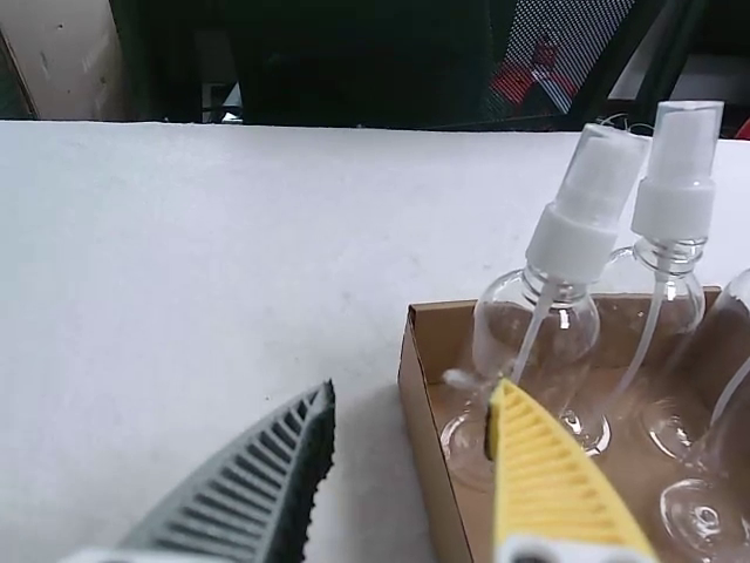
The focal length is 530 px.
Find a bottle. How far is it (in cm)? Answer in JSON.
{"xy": [534, 333], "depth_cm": 17.0}
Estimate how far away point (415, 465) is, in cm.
24.0
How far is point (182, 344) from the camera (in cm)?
27.9
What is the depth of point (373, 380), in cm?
26.9
